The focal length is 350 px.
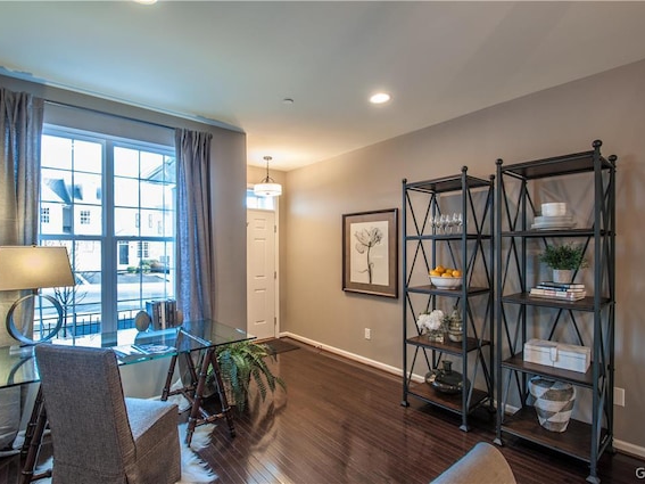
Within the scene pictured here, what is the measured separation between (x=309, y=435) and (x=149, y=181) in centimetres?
263

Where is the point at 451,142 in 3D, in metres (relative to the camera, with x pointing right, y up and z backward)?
(1.25, 0.97, -3.43)

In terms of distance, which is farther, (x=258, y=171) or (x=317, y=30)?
(x=258, y=171)

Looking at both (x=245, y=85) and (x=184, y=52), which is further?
(x=245, y=85)

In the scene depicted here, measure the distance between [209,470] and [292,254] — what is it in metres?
3.52

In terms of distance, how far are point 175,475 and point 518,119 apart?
3586 millimetres

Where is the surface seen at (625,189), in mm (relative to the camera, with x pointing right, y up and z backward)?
(2080, 361, -2453)

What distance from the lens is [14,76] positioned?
2.47 meters

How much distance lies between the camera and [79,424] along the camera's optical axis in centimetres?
165

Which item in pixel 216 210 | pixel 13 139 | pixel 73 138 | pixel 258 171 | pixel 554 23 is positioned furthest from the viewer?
pixel 258 171

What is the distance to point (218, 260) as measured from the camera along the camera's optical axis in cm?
350

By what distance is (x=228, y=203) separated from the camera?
3.57m

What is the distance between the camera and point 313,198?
506 centimetres

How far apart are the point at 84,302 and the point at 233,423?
1585mm

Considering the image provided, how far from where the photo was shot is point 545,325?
9.18 feet

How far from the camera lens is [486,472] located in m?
0.92

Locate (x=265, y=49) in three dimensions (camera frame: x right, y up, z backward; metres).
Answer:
(-0.36, 1.21, -2.18)

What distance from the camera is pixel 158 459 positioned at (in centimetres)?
187

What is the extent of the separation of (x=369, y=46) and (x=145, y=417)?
8.35ft

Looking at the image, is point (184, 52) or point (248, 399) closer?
point (184, 52)

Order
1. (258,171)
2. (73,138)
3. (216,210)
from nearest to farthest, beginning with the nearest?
(73,138) < (216,210) < (258,171)

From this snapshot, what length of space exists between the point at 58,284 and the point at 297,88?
7.23 ft

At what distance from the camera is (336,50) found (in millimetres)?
2204
